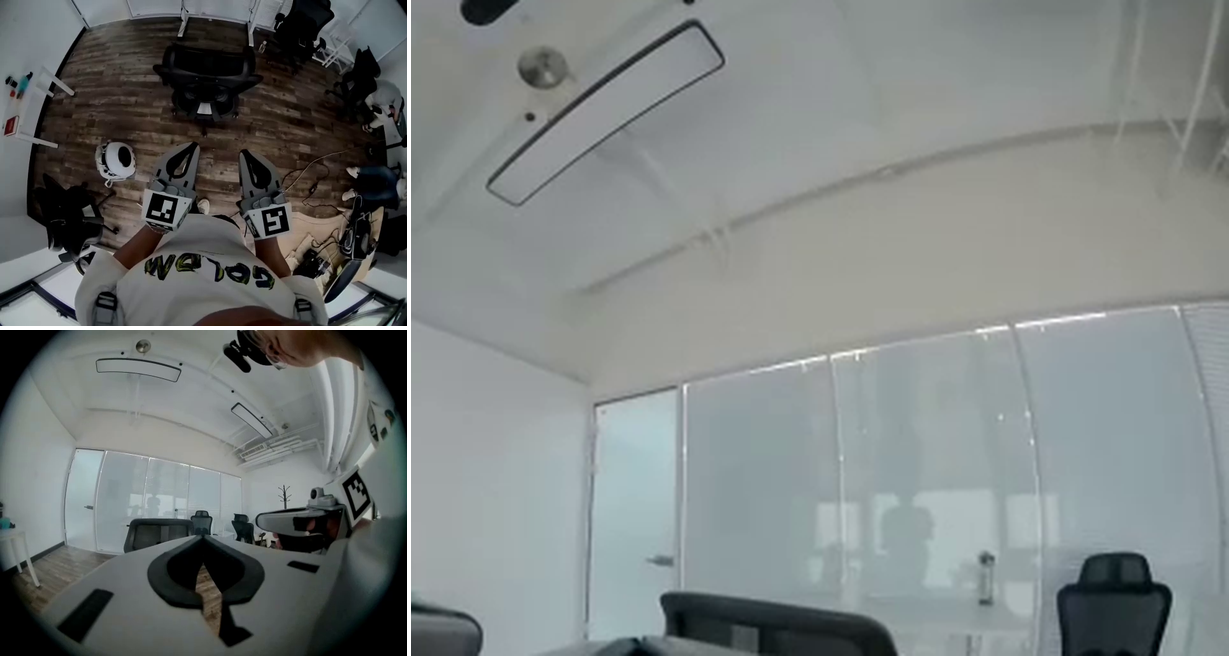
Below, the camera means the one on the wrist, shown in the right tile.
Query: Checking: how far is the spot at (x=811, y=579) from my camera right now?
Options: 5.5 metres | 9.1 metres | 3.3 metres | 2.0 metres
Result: 2.0 metres
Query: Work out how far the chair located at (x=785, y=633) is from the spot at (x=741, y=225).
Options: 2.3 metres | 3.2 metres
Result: 3.2 metres
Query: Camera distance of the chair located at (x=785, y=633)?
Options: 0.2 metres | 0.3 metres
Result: 0.3 metres
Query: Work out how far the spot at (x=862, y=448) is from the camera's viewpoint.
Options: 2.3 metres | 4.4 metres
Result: 2.3 metres
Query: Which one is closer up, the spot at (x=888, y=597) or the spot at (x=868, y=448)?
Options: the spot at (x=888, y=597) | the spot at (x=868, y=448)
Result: the spot at (x=888, y=597)
